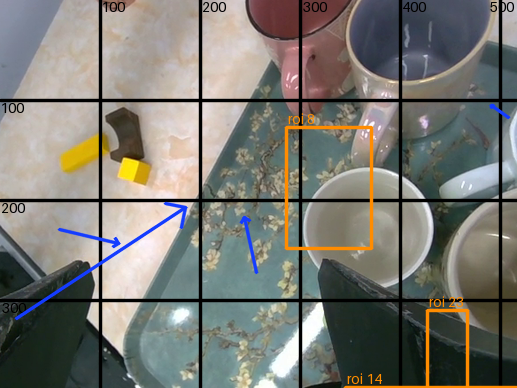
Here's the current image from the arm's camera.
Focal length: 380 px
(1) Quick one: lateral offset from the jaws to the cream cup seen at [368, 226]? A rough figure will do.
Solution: Right by 141 mm.
